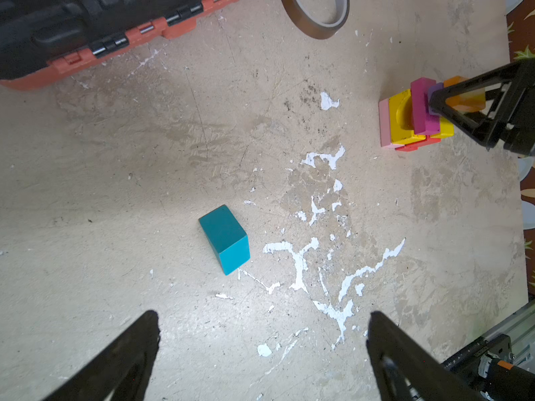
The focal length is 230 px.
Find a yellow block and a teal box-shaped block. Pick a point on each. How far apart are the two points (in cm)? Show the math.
Yellow block: pixel (402, 127), depth ≈ 29.1 cm
Teal box-shaped block: pixel (225, 234), depth ≈ 19.9 cm
Difference across the image ≈ 24.0 cm
Depth difference = 29.1 − 19.9 = 9.2 cm
Total distance = √(difference across the image² + depth difference²) = √(24.0² + 9.2²) = 25.7 cm
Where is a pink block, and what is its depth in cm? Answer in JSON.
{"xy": [426, 121], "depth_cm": 26.6}
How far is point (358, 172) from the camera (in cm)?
29.8
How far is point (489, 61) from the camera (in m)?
0.468
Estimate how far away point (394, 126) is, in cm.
29.9
